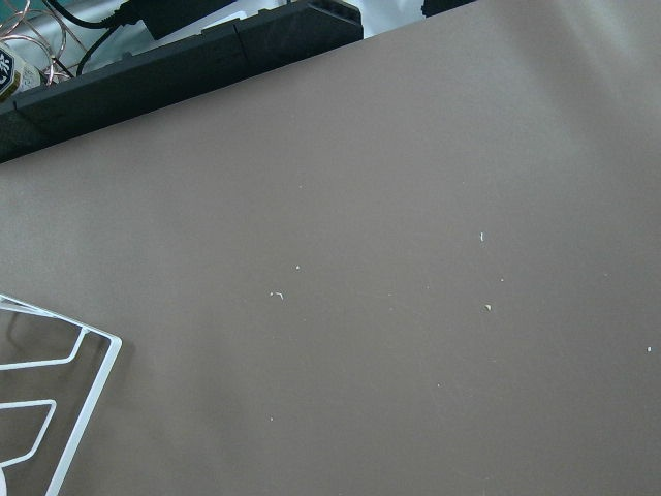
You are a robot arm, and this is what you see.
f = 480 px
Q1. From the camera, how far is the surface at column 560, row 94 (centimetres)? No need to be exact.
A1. 41cm

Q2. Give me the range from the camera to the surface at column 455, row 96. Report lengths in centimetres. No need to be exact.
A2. 41cm

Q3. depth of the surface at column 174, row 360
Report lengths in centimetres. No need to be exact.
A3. 37cm

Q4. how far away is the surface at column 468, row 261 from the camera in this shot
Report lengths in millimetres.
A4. 374mm

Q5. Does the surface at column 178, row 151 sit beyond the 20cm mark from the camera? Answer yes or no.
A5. yes

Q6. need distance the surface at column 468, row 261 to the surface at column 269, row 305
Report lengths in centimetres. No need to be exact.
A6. 16cm

